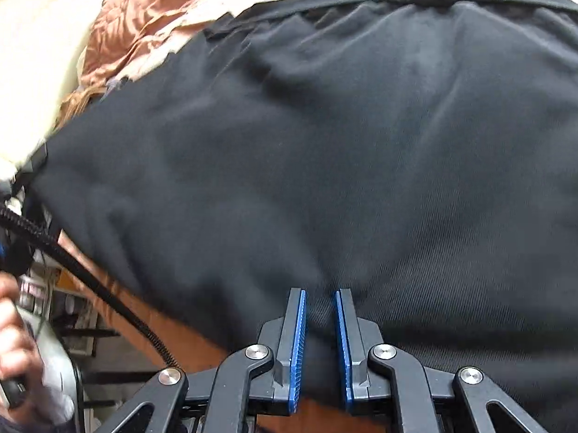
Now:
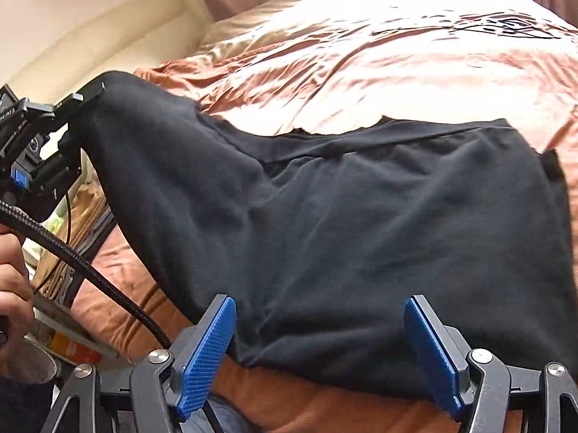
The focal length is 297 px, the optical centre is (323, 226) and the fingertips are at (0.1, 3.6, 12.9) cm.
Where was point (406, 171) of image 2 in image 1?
[568, 48]
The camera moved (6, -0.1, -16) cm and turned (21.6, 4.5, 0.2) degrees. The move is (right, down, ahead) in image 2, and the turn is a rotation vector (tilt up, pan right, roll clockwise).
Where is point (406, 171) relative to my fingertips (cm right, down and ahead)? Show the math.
In image 1: (568, 48)
Lens distortion: too large to triangulate
Depth by eye ≈ 32.7 cm
Right of the camera ≈ 9.6 cm
Down from the camera ≈ -6.2 cm
From the fingertips = (right, down, depth) - fingertips = (9.6, -6.2, 32.7) - (0.1, 3.6, 12.9) = (9.5, -9.8, 19.8) cm
If I closed now, would that point be between the fingertips? no
